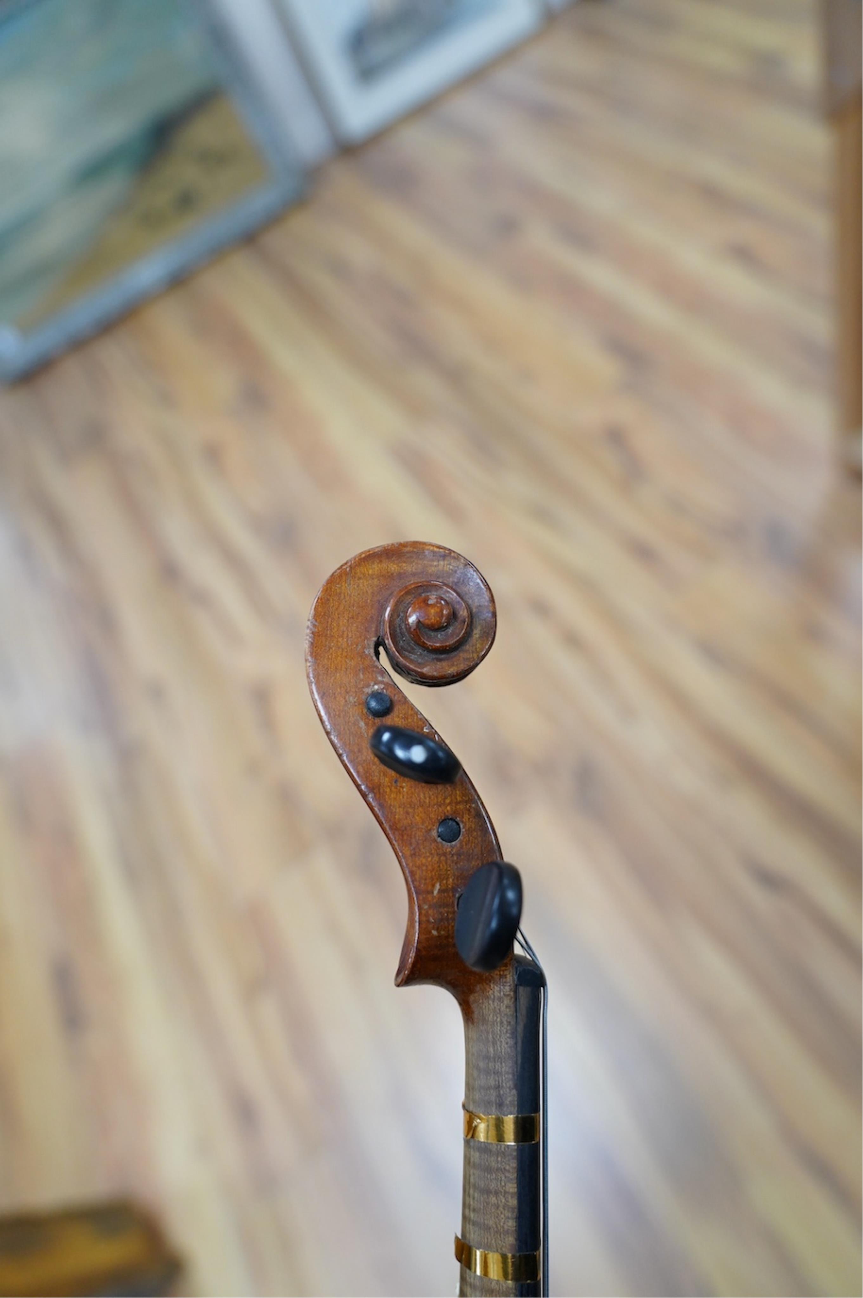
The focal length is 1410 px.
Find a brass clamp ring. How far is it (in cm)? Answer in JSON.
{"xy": [498, 1263], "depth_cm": 35.9}
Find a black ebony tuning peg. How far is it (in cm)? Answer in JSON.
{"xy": [488, 915], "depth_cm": 31.9}
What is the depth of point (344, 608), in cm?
38.8
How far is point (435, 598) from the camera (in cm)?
37.4
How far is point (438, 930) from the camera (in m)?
0.385
